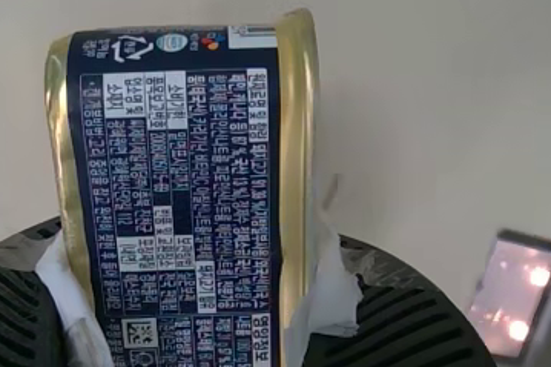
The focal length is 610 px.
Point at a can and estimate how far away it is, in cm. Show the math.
Location: (186, 172)
Edges: (63, 238), (311, 220)
Apparent size = sqrt((311 - 63)**2 + (238 - 220)**2) = 249 px
Physical size ~ 4.3 cm
Distance from the camera = focal length * physical size / apparent size = 610 * 4.3 / 249 = 10.5 cm
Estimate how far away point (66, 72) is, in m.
0.10
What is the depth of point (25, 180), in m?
0.19
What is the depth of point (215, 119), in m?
0.10
